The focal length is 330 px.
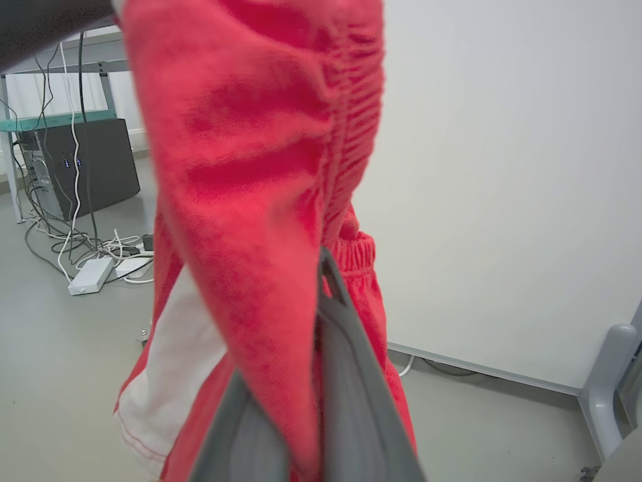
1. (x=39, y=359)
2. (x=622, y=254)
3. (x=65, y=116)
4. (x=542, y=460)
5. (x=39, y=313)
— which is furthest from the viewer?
(x=65, y=116)

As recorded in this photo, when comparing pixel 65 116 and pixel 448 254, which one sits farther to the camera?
pixel 65 116

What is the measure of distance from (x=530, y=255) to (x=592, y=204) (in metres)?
0.12

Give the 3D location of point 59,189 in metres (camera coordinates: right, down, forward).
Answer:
(-1.287, -0.252, 1.539)

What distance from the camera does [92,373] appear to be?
0.77 metres

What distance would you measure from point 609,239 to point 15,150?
84.56 inches

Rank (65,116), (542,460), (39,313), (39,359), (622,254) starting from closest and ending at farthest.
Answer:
(622,254)
(542,460)
(39,359)
(39,313)
(65,116)

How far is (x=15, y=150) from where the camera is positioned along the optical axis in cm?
144.6

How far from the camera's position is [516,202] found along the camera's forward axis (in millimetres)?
548

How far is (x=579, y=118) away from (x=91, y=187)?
2103mm

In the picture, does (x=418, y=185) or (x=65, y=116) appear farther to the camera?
(x=65, y=116)

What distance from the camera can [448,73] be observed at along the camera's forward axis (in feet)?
1.67

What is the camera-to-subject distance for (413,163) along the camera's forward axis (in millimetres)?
583

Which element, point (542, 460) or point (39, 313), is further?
point (39, 313)

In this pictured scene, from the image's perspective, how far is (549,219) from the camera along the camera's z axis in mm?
539

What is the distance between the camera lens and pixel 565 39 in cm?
44.3

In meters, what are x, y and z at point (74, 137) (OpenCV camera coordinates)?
(-1.205, -0.506, 1.526)

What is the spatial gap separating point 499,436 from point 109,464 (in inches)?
29.03

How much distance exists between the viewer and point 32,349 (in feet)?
2.73

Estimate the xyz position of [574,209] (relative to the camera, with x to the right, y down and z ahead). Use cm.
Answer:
(40.2, -5.0, 52.0)

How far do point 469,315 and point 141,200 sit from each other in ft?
6.67

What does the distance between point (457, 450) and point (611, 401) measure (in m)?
0.30

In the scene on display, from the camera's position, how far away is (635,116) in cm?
44.6
